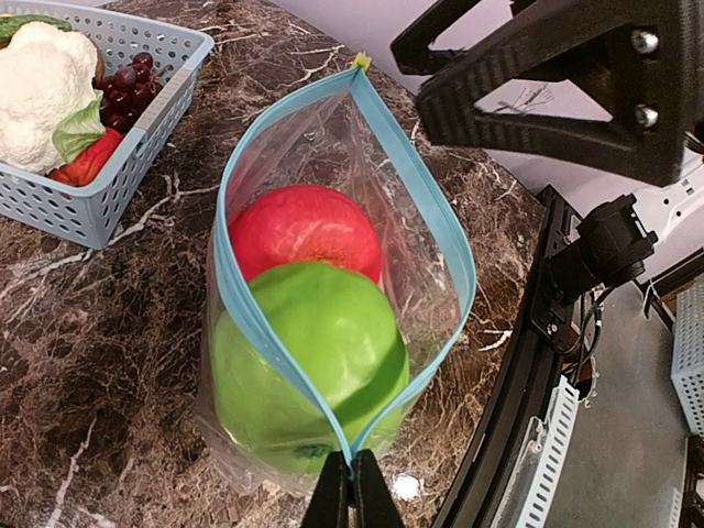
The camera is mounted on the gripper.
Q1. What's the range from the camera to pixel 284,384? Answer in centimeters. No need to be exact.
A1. 10 centimeters, roughly.

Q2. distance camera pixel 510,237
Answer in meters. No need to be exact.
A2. It's about 0.45 meters away.

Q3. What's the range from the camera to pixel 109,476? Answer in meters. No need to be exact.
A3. I'd say 0.18 meters.

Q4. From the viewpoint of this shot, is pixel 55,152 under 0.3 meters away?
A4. Yes

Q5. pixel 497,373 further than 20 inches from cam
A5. No

